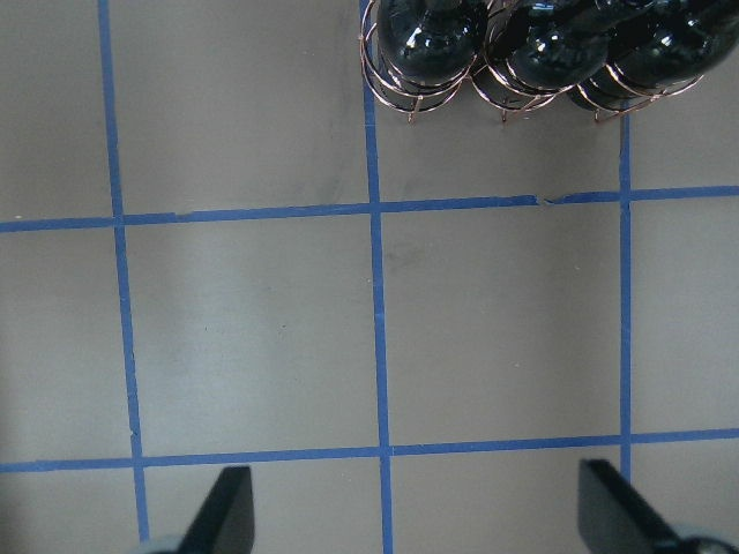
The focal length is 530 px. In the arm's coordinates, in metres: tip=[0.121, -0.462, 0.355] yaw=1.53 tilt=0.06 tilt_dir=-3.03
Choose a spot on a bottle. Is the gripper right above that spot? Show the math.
Bottle: at (432, 39)
Going straight down, the gripper lands at: (389, 325)
Offset right in the picture ≈ 0.025 m
Offset up in the picture ≈ 0.195 m
Picture right, in the arm's axes = (cos(yaw), sin(yaw)) = (cos(1.53), sin(1.53)) = (0.041, 0.999)
Picture up, in the arm's axes = (-sin(yaw), cos(yaw)) = (-0.999, 0.041)
Move = offset right * picture right + offset up * picture up = 0.025 * (0.041, 0.999) + 0.195 * (-0.999, 0.041) = (-0.194, 0.033) m
New position = tip + move = (0.121, -0.462) + (-0.194, 0.033) = (-0.073, -0.429) m
Distance to move = sqrt((-0.194)^2 + 0.033^2) = 0.197 m
Lined up (within 0.02 m)? 0.197 >= 0.02, so no
